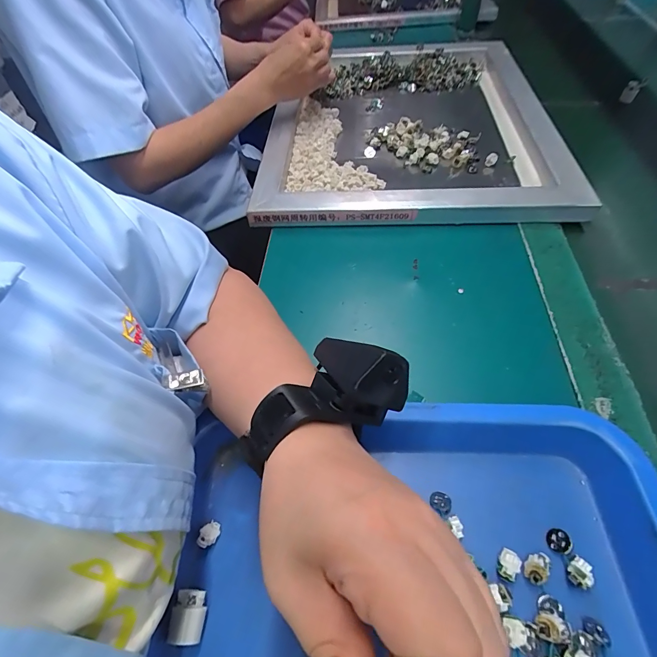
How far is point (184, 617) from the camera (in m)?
0.225
